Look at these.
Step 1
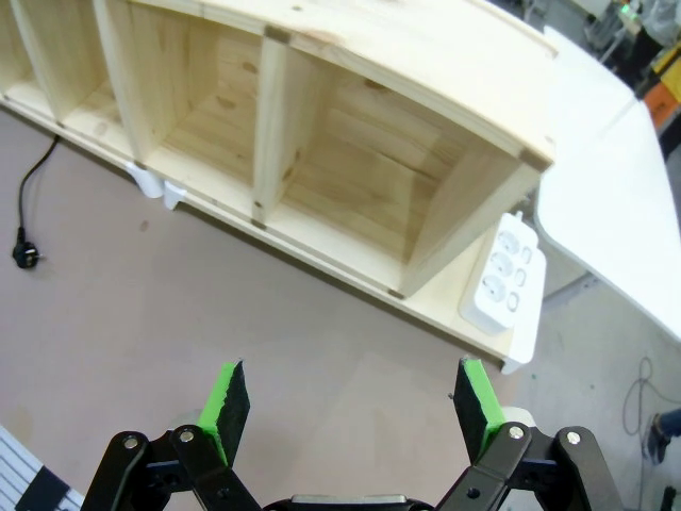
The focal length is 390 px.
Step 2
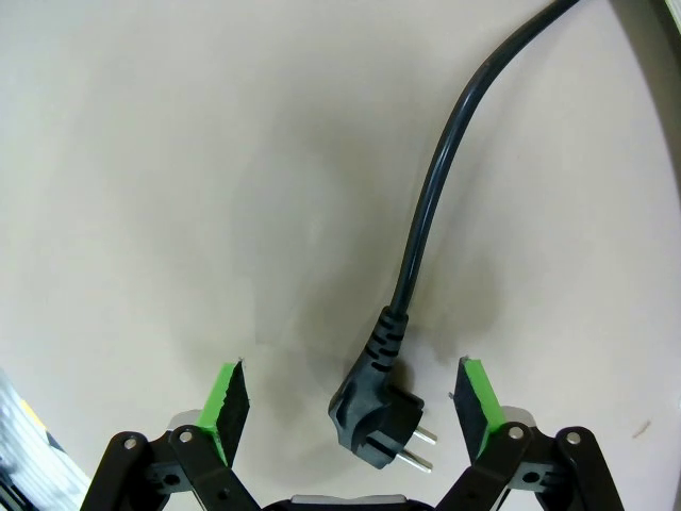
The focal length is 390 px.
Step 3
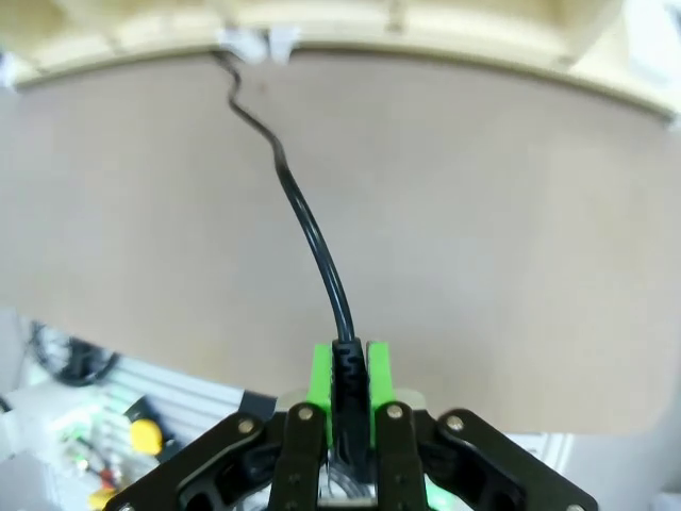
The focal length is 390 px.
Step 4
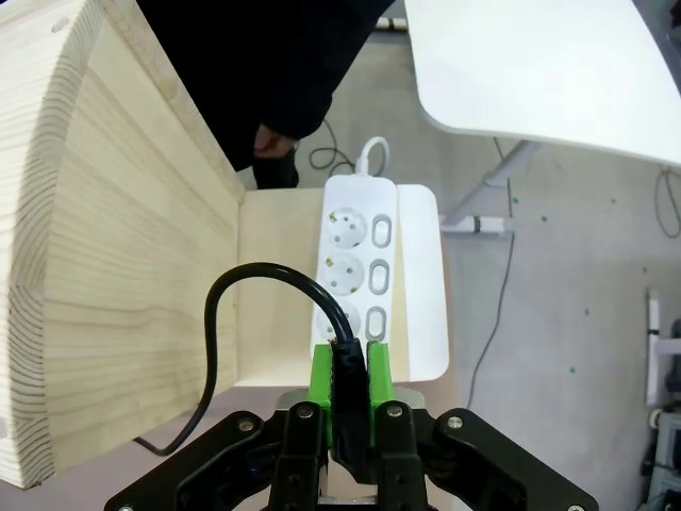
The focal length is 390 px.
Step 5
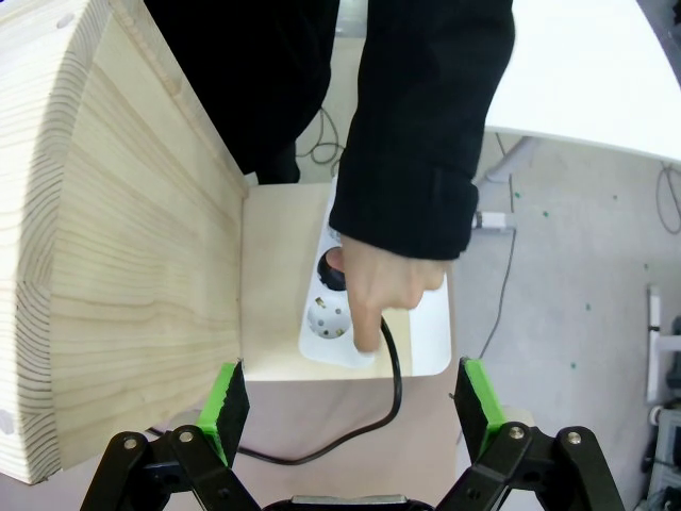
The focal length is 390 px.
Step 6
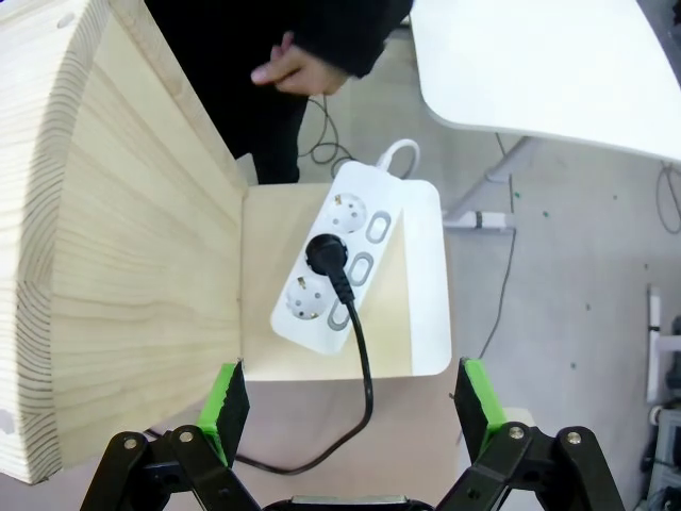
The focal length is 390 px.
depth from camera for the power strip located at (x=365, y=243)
About 33.8 centimetres.

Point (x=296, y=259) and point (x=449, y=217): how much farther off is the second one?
About 90.4 centimetres.

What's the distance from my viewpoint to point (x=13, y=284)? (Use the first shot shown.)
About 40.6 centimetres.

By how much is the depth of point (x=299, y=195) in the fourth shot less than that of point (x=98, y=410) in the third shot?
20.9 centimetres.

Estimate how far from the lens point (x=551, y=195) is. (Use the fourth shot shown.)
About 137.4 centimetres.

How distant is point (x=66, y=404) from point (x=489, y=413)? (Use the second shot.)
About 23.2 centimetres.

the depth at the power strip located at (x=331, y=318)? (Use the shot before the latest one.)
About 33.0 centimetres.

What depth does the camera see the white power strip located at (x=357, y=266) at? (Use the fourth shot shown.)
About 33.4 centimetres.

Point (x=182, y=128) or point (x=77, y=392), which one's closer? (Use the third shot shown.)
Point (x=182, y=128).

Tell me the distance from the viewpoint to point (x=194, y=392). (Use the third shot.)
About 57.5 centimetres.

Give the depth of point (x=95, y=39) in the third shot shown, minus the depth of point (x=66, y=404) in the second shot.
21.7 centimetres.

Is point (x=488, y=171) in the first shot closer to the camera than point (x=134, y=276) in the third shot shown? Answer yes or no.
Yes.

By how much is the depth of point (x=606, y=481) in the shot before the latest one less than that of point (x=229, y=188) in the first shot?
40.4 centimetres.

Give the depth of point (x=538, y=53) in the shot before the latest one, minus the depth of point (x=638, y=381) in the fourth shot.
-74.8 centimetres.

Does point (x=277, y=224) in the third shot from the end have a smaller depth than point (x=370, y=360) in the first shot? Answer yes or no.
Yes.

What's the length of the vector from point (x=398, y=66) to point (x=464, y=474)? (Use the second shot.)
About 13.5 centimetres.

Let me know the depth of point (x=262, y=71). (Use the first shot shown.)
About 26.1 centimetres.

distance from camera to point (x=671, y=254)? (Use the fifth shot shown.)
About 133.6 centimetres.

